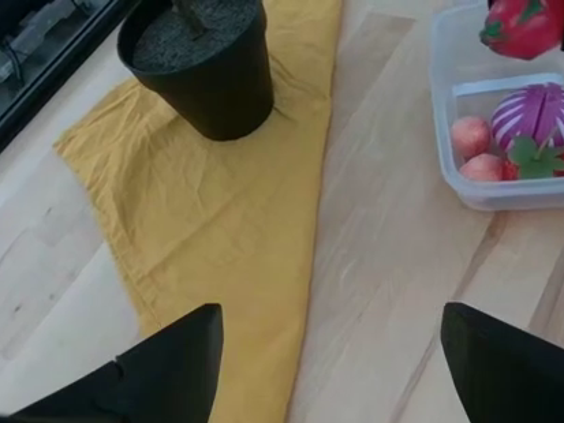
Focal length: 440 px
Question: is the gripper right of the red toy strawberry located at (525,26)
(yes/no)
Answer: no

Question: After a 8 cm push forward along its pointing axis, is the end effector still shy of the pink striped ball located at (540,108)? (yes/no)
Answer: yes

Question: what's the in-plane offset to the pink striped ball located at (540,108) from the tool tip's line
Use centimeters.
Answer: right 14.7 cm; up 4.4 cm

Question: fingers -> the black pot located at (217,90): lateral, vertical, depth? Use centimeters.
Answer: left 7.1 cm; up 5.5 cm; forward 26.1 cm

